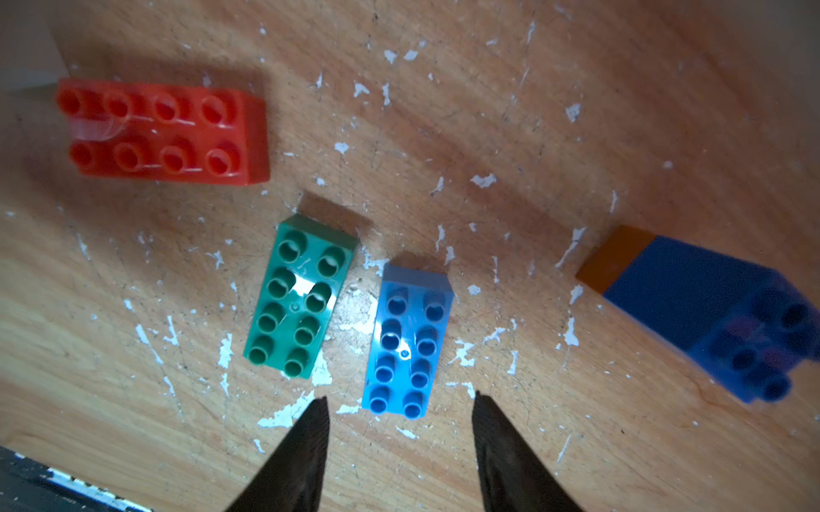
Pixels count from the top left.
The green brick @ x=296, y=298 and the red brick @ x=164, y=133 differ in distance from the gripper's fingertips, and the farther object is the red brick.
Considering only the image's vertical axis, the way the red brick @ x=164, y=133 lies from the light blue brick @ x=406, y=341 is up.
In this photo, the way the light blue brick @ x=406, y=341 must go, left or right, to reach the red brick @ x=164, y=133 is left.
